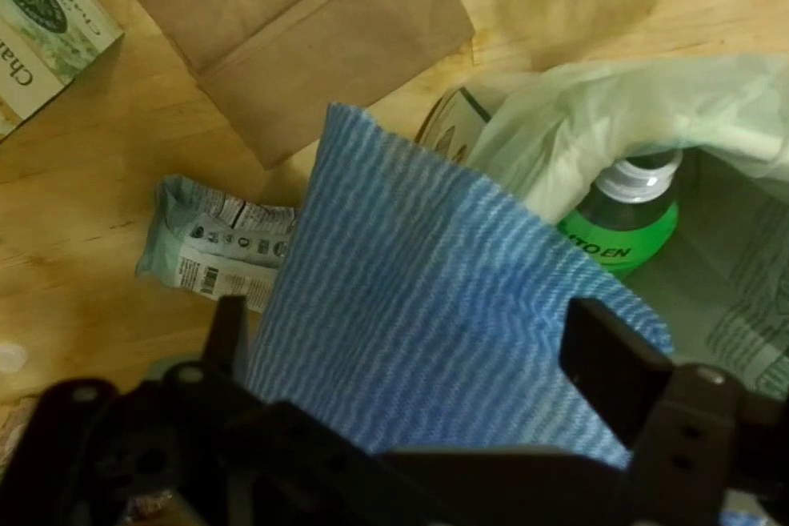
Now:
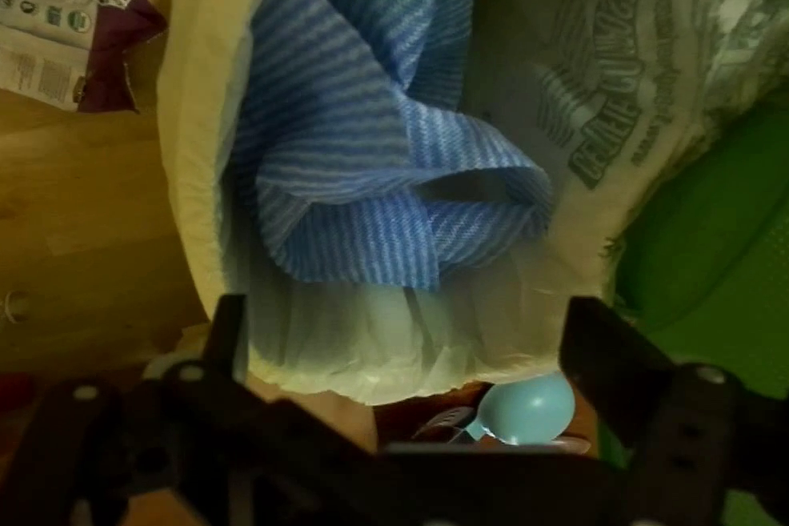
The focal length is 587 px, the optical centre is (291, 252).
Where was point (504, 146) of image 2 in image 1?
hidden
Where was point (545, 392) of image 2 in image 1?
out of view
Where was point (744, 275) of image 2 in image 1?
out of view
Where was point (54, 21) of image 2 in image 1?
[263, 251]
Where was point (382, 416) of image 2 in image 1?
out of view
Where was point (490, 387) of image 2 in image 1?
out of view
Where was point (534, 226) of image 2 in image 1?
hidden
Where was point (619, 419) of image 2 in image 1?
on the gripper
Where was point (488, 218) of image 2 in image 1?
hidden
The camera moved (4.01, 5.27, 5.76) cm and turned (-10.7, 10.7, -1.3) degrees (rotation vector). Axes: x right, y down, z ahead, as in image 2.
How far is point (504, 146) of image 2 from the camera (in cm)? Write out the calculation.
In image 1: hidden, so can't triangulate
Estimated depth: about 23.2 cm
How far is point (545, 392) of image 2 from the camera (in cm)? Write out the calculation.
In image 1: out of view, so can't triangulate
Estimated depth: about 41.4 cm
